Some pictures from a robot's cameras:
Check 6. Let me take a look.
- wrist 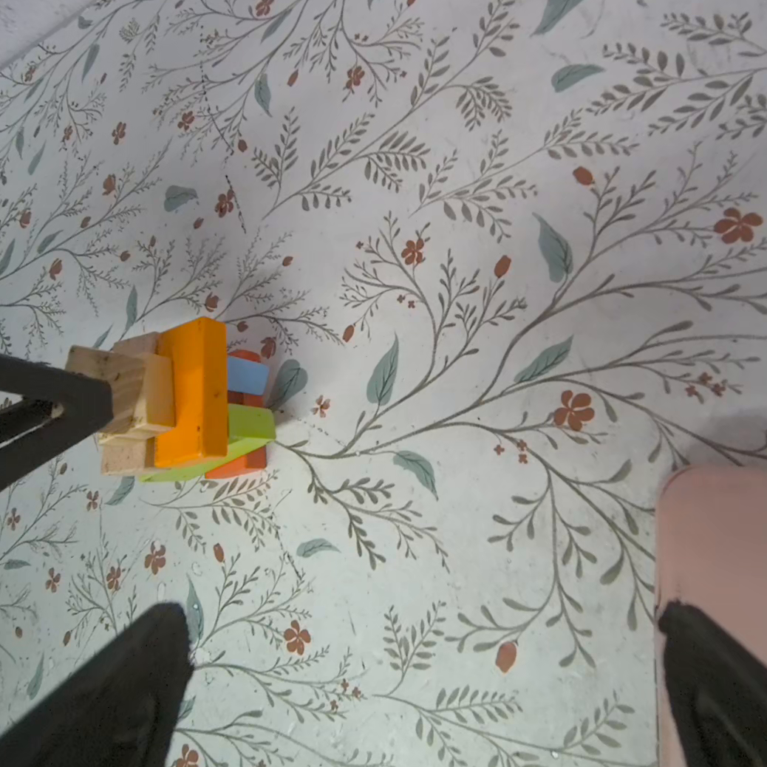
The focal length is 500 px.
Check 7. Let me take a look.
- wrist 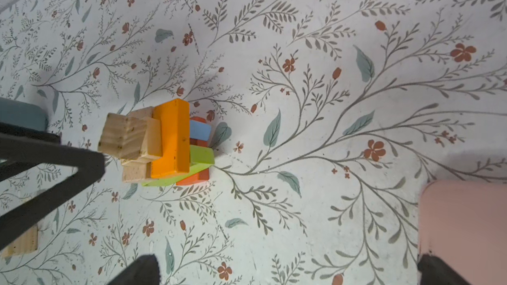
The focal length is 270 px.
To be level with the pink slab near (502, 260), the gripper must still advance 31 millimeters.
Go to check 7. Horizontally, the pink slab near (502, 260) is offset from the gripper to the right.
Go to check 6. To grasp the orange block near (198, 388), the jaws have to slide left.
